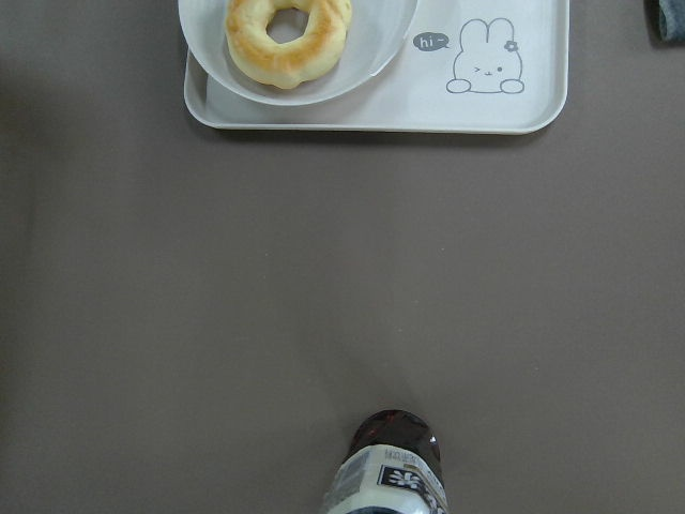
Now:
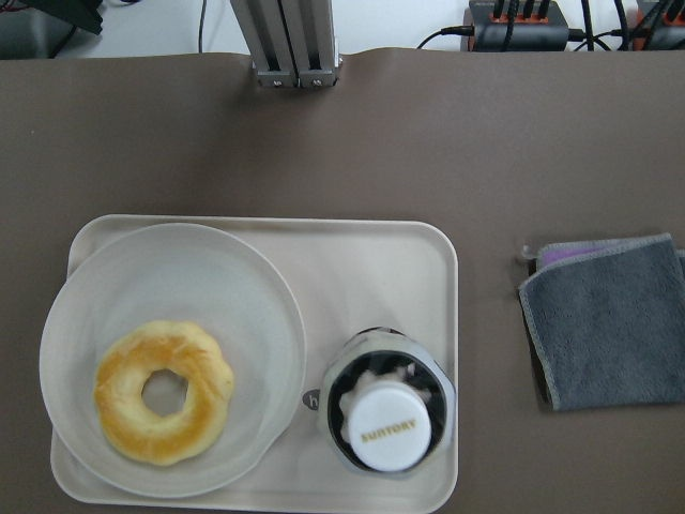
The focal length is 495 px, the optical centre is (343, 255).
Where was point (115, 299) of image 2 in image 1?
out of view
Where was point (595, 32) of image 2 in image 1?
out of view
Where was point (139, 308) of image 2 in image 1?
out of view
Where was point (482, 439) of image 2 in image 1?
[591, 71]
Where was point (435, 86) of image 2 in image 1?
out of view
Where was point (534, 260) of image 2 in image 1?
out of view
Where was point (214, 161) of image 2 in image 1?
out of view
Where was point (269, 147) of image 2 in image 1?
out of view
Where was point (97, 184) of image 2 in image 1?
out of view
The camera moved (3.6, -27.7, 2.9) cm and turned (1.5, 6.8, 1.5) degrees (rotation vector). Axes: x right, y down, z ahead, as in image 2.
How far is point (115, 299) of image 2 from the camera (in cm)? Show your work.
Same point in image 1: out of view, so can't triangulate
Estimated depth ≈ 39.2 cm
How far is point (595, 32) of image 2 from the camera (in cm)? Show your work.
Same point in image 1: out of view, so can't triangulate
Estimated depth ≈ 49.0 cm
